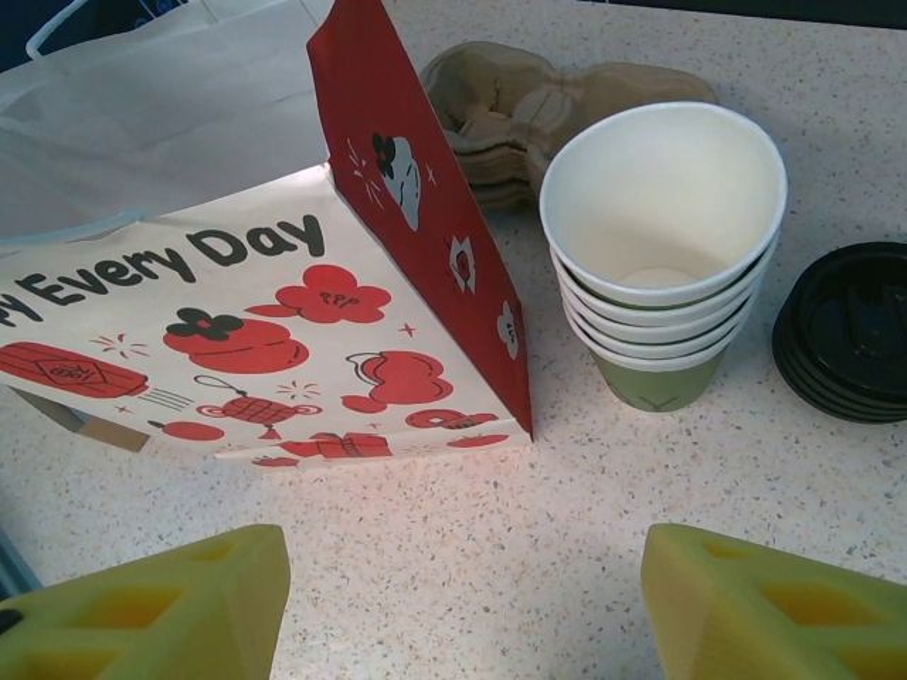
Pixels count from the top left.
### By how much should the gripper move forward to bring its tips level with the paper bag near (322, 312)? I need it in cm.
About 12.3 cm, forward only.

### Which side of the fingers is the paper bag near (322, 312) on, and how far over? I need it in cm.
Approximately 5.2 cm to the left.

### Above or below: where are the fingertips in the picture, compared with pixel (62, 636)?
The fingertips appear above pixel (62, 636) in the picture.

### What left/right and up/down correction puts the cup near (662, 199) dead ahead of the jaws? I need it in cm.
Jog 9.2 cm to the right and 2.1 cm up.

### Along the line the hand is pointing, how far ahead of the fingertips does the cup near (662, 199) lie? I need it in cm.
The cup near (662, 199): 18.9 cm.

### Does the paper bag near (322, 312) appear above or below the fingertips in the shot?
In the shot, the paper bag near (322, 312) is above the fingertips.

